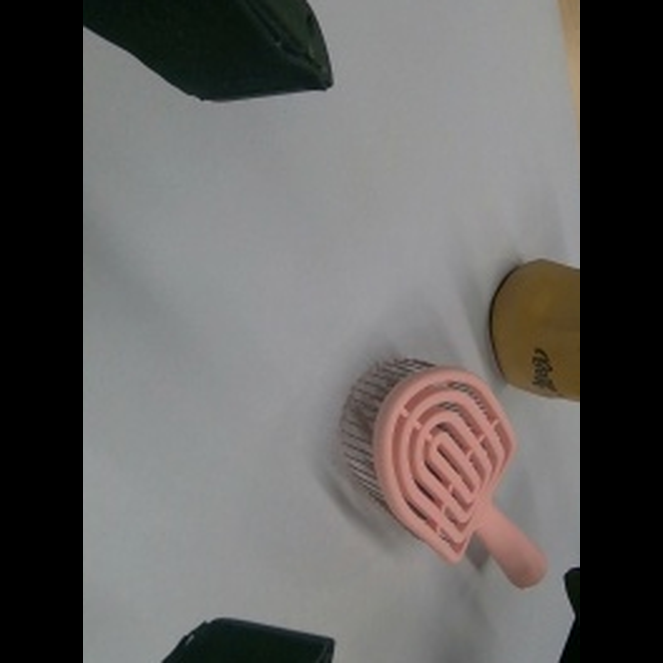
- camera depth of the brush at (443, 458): 9.7 in.
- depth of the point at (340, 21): 7.9 in.
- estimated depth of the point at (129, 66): 5.8 in.
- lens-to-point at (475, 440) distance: 10.3 in.
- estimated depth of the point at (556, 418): 17.4 in.
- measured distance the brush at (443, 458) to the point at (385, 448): 1.5 in.
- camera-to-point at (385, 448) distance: 8.8 in.
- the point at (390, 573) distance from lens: 11.5 in.
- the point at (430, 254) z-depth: 10.7 in.
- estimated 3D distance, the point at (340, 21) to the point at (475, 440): 7.6 in.
